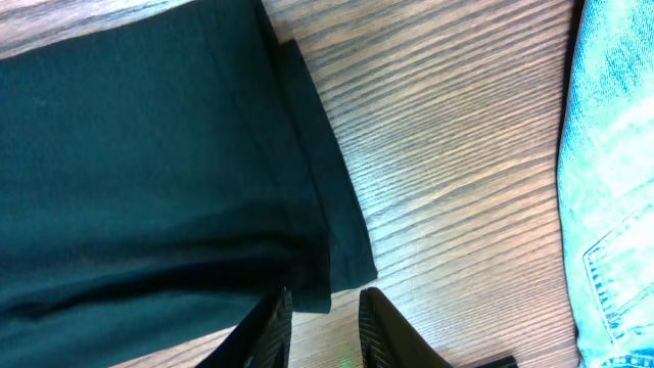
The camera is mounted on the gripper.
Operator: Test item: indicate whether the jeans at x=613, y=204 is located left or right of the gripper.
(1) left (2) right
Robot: (2) right
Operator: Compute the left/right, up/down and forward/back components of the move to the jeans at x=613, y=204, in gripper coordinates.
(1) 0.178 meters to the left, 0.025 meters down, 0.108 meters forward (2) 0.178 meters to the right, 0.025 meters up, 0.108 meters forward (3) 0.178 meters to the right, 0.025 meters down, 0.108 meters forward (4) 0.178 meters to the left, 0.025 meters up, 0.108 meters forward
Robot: (3) 0.178 meters to the right, 0.025 meters down, 0.108 meters forward
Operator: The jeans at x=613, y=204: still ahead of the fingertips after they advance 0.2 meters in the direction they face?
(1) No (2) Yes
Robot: (1) No
